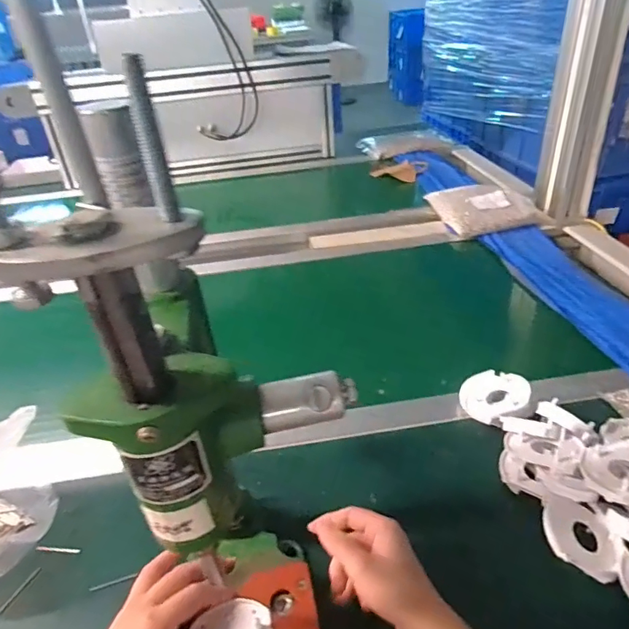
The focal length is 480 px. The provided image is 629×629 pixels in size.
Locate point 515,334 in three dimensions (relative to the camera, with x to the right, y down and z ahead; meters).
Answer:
(0.490, 0.049, 1.174)

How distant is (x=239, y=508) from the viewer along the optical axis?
1.394 feet

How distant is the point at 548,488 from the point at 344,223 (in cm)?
80.0

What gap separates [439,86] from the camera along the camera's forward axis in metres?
1.988

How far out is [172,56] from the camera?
1427 millimetres

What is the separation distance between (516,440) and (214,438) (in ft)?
1.187

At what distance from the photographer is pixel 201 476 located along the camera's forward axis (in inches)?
8.83

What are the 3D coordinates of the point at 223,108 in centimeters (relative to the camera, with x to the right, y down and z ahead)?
(-26.9, -60.8, 142.0)

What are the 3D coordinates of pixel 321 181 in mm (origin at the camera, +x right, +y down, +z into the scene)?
(23, -424, 1536)

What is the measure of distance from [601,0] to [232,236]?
0.786m

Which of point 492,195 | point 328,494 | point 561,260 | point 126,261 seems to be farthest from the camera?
point 492,195

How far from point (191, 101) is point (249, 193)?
29.1cm

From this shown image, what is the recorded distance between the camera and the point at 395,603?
0.339m

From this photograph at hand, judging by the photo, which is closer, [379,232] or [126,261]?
[126,261]

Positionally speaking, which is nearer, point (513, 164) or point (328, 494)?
point (328, 494)

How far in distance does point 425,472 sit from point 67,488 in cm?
37.4

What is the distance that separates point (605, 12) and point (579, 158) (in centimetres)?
24.5

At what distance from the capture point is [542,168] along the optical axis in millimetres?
1030

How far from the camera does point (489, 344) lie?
3.921ft

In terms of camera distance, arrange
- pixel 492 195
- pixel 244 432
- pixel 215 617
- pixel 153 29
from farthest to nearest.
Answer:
pixel 153 29 > pixel 492 195 > pixel 215 617 > pixel 244 432

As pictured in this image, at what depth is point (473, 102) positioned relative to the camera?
1753mm

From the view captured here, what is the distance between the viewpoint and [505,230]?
0.951 m

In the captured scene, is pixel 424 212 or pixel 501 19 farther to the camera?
pixel 501 19
